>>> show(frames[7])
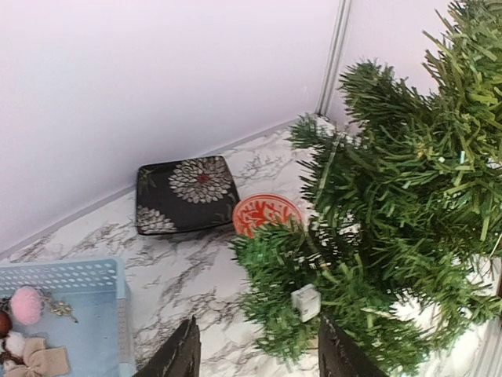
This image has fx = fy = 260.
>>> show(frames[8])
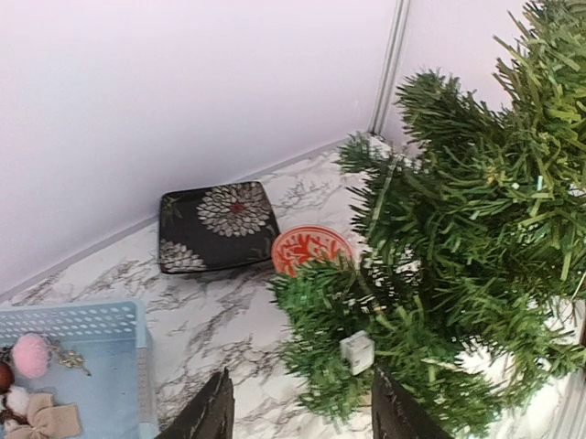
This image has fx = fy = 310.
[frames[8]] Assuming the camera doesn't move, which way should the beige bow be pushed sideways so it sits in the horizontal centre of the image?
Right.

